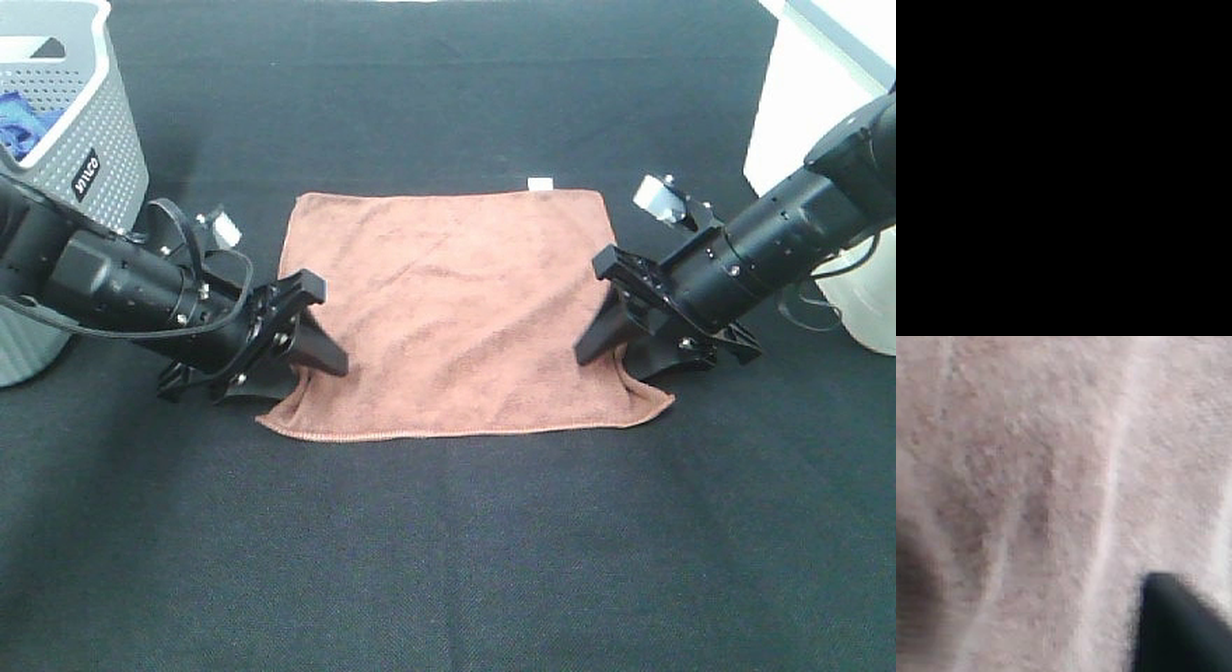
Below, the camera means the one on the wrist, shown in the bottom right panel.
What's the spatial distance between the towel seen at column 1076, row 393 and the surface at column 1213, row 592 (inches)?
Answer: roughly 2.8in
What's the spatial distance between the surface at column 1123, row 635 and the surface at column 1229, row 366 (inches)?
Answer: roughly 2.6in
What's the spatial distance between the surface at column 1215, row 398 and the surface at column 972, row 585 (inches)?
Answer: roughly 3.0in
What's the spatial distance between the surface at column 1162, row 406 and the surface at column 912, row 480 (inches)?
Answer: roughly 2.6in
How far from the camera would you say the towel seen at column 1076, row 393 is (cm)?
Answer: It's roughly 14.9cm from the lens.
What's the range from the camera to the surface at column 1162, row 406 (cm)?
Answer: Close to 16.9cm.
